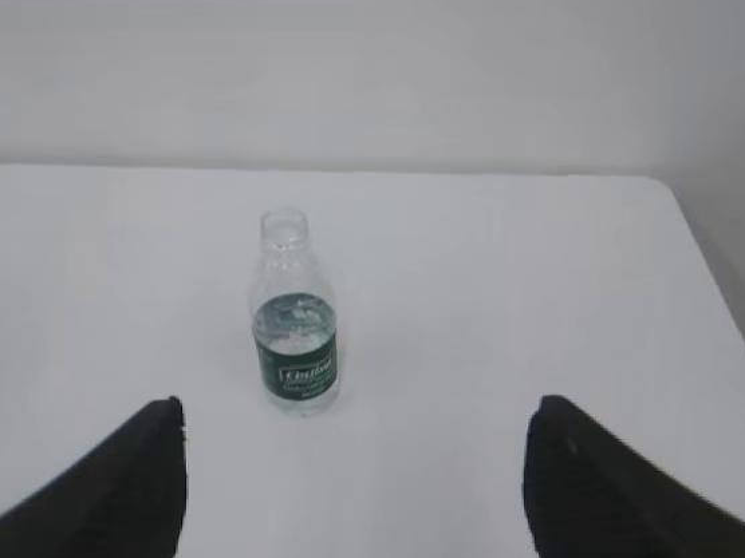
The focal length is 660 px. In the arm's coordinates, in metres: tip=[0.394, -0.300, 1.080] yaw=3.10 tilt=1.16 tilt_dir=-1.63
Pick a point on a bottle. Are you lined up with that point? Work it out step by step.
Bottle: pixel (294, 315)
Where the gripper would land if lowered vertically: below the image
Error right in the image ~ -0.021 m
Error up in the image ~ 0.207 m
Image right, in the arm's axes = (cos(yaw), sin(yaw)) = (cos(3.10), sin(3.10)) = (-0.999, 0.042)
Image up, in the arm's axes = (-sin(yaw), cos(yaw)) = (-0.042, -0.999)
Move = error right * image right + error up * image up = -0.021 * (-0.999, 0.042) + 0.207 * (-0.042, -0.999) = (0.012, -0.208) m
Target = tip + move = (0.394, -0.300) + (0.012, -0.208) = (0.406, -0.508) m
Length of the move = sqrt(0.012**2 + (-0.208)**2) = 0.208 m
Lined up (within 0.02 m)? 0.208 >= 0.02, so no
